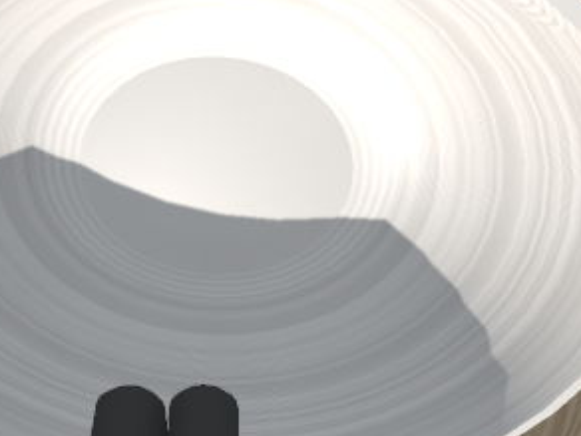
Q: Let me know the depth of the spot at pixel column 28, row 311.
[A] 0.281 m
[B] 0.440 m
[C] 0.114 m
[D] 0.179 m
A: D
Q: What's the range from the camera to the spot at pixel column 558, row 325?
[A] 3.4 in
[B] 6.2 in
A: B
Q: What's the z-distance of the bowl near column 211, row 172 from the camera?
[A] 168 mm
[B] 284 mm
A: A
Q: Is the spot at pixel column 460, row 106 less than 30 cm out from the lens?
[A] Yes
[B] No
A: A
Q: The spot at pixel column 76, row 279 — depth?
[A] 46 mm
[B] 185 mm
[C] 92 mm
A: B
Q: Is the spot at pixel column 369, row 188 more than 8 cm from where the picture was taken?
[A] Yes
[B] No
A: A
